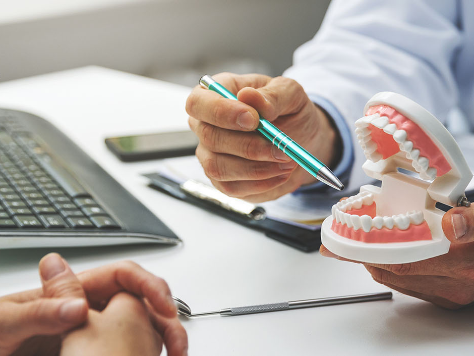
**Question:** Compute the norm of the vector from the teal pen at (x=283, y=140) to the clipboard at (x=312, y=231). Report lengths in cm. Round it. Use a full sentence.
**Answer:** Measured in 3D, the distance from the teal pen at (x=283, y=140) to the clipboard at (x=312, y=231) is 10 cm.

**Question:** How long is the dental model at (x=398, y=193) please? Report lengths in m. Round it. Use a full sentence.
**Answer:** Judging from the image, the dental model at (x=398, y=193) is about 0.09 m long.

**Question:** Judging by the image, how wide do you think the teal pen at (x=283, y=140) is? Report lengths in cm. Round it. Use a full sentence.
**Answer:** The physical width of the teal pen at (x=283, y=140) comes out to 1 cm.

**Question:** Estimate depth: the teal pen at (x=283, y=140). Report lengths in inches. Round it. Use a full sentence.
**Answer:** From where the picture was taken, the teal pen at (x=283, y=140) is about 27 in away.

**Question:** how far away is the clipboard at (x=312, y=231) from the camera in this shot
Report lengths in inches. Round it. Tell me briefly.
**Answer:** The clipboard at (x=312, y=231) is at a depth of 30 in.

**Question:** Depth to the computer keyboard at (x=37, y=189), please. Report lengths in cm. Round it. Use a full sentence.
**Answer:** The estimated depth of the computer keyboard at (x=37, y=189) from the camera is 78 cm.

